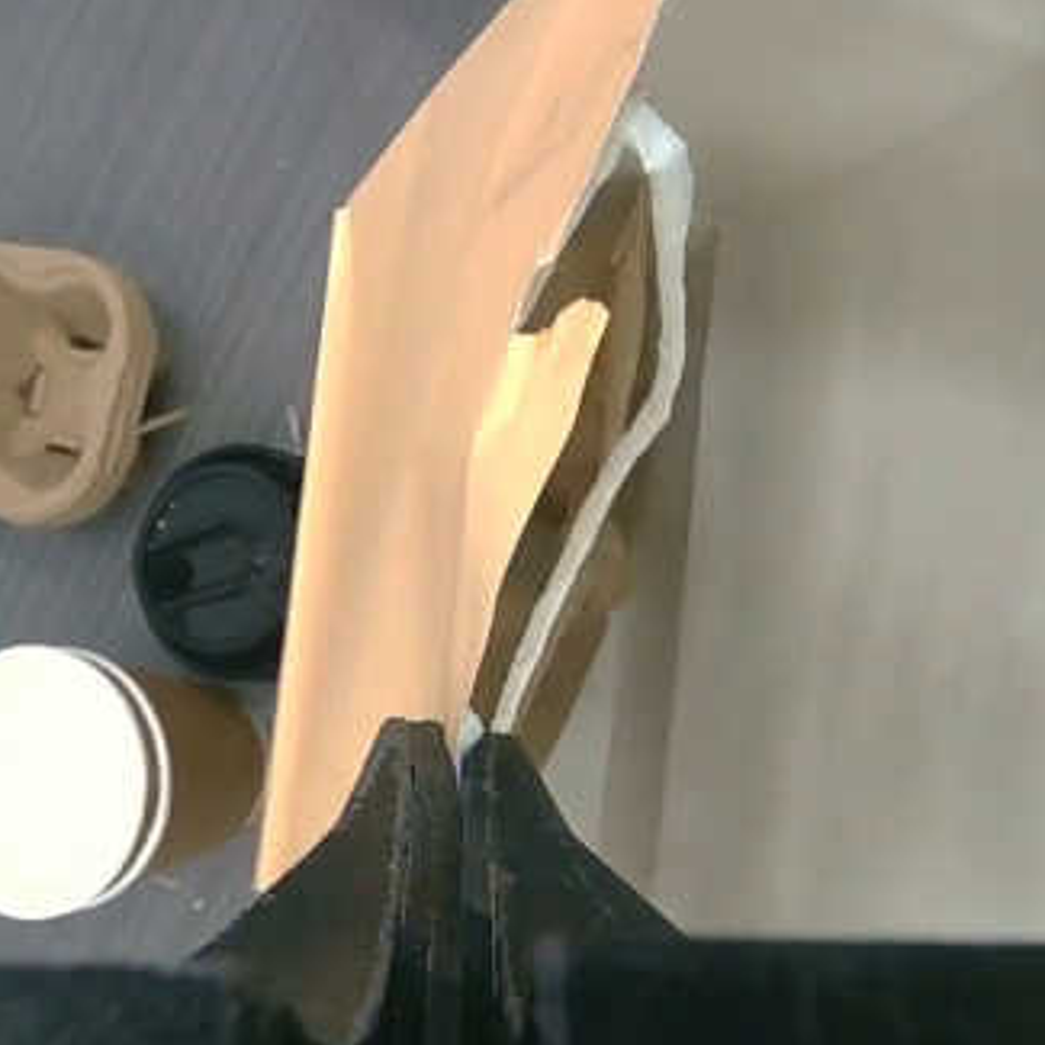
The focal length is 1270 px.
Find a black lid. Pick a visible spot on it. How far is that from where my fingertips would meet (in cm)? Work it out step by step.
Where the fingertips would meet: pixel (456, 747), depth ~ 14.9 cm
Black lid: pixel (213, 551), depth ~ 46.4 cm
Ahead = object depth - fingertip depth = 46.4 - 14.9 = 31.5 cm
Right of the fingertips ~ -9.6 cm
Down from the fingertips ~ -3.3 cm
Total distance = sqrt(ahead**2 + right**2 + down**2) = sqrt(31.5**2 + (-9.6)**2 + (-3.3)**2) = 33.1 cm
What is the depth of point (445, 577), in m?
0.150
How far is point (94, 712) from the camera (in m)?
0.403
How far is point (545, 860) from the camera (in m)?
0.099
